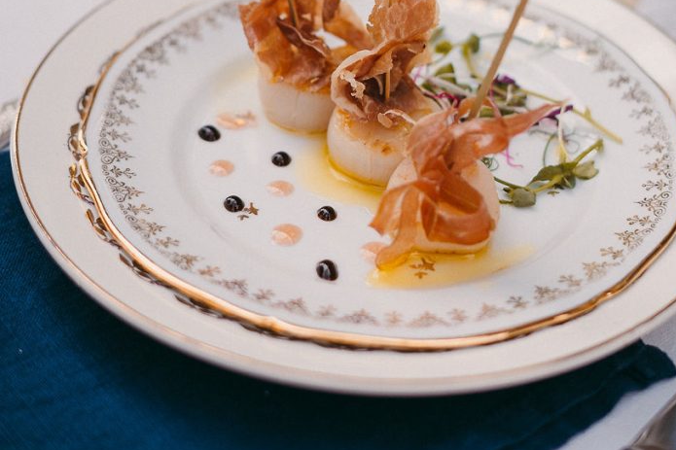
Euclidean distance the scallop wrapped in prosciutto at (378, 98) to the microgreen garnish at (515, 102):
0.063 metres
distance camera to the scallop wrapped in prosciutto at (378, 98):
0.643 metres
the surface at (211, 303) depth value:
0.574 metres
depth reading for the microgreen garnish at (515, 102):
0.679 metres
3D dist the surface at (185, 255) to the surface at (142, 298):
0.030 metres
the surface at (580, 205) z-depth:
0.633 metres
depth reading for the surface at (185, 255):
0.599 metres
